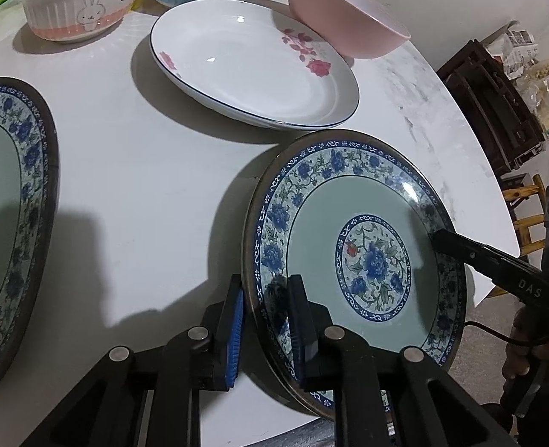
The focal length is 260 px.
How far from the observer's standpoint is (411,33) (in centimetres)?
119.5

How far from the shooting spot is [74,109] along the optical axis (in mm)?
120

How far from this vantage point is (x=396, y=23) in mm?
233

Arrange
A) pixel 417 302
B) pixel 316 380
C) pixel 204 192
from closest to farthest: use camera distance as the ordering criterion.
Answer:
pixel 316 380, pixel 204 192, pixel 417 302

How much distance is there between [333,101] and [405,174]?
0.09m

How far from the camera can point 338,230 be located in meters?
0.16

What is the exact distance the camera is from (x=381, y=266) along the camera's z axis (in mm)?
167

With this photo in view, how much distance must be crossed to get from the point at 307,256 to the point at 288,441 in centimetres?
12.1

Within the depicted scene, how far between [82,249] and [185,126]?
0.313 ft

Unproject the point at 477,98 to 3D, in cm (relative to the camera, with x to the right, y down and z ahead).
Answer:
(154.3, -91.9, 136.4)

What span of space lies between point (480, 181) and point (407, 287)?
0.33m

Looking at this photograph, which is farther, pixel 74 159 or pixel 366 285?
pixel 366 285

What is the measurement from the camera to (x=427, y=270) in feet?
0.60

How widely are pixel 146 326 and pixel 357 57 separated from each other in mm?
302

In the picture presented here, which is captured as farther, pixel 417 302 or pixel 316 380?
pixel 417 302

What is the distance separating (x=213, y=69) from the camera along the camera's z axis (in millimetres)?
169

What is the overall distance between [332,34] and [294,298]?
0.24 m

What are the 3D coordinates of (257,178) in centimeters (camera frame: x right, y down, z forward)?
(-1.0, -2.7, 15.7)

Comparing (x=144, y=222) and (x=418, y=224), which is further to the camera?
(x=418, y=224)

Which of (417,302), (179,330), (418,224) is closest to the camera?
(179,330)

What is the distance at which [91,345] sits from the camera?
8.9cm

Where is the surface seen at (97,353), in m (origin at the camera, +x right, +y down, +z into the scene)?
(-0.080, 0.060, 0.089)

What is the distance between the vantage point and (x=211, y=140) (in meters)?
0.15
